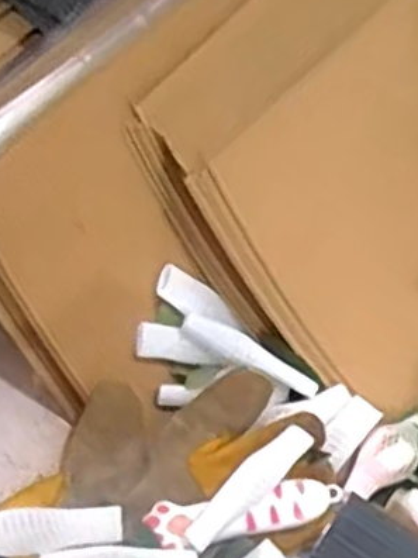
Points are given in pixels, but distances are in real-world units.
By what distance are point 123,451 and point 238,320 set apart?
11.8 cm

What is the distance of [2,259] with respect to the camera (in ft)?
1.566

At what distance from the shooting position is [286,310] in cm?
55.3

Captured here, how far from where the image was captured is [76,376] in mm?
536

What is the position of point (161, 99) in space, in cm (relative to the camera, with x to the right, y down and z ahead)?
(-2.7, -10.0, 51.0)

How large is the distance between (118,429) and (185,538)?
0.261 ft

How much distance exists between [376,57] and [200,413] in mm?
249

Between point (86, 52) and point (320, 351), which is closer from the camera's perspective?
point (86, 52)

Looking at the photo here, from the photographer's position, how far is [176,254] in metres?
0.549

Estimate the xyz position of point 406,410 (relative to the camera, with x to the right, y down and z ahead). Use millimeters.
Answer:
(130, 87, 583)

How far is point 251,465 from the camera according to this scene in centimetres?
50.9

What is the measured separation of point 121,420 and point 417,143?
0.264 metres

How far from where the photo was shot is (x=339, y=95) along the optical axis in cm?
56.0

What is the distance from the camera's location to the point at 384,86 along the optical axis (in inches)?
22.71

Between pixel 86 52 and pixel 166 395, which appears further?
pixel 166 395

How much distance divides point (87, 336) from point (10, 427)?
0.322 ft

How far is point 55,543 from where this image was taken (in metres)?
0.502

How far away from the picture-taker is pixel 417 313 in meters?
0.597

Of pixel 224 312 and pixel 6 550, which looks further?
pixel 224 312

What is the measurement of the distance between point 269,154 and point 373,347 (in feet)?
0.481

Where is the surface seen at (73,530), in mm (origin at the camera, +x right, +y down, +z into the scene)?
(-79, 147, 507)
